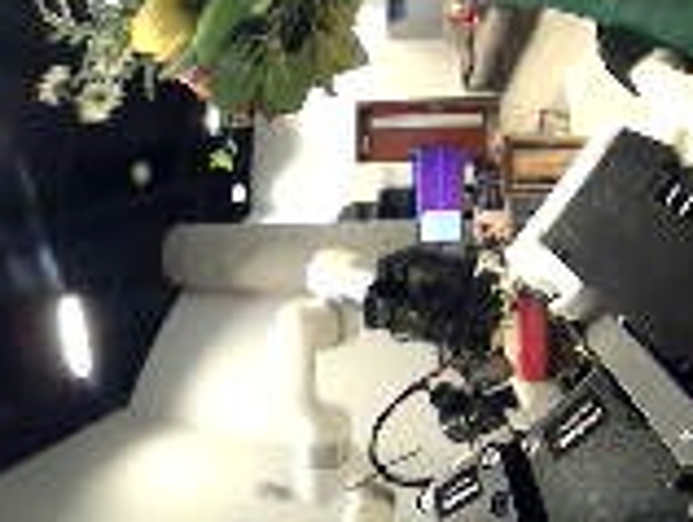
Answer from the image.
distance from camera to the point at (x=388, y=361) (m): 2.47
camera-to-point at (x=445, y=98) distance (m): 3.95
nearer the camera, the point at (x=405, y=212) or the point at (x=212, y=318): point at (x=212, y=318)
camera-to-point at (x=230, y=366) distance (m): 2.57
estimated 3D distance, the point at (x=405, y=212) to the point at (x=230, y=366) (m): 2.39
